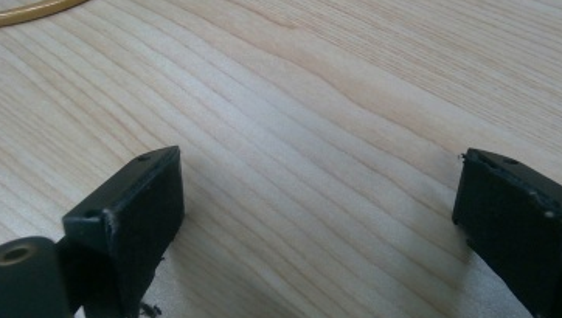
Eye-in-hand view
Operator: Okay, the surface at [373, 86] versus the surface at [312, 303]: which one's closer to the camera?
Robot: The surface at [312, 303].
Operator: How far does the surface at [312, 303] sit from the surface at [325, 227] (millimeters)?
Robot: About 21 millimeters.
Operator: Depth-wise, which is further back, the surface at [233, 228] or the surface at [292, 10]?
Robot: The surface at [292, 10].
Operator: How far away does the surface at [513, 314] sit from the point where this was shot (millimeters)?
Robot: About 88 millimeters.
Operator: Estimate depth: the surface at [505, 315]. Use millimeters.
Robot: About 88 millimeters.
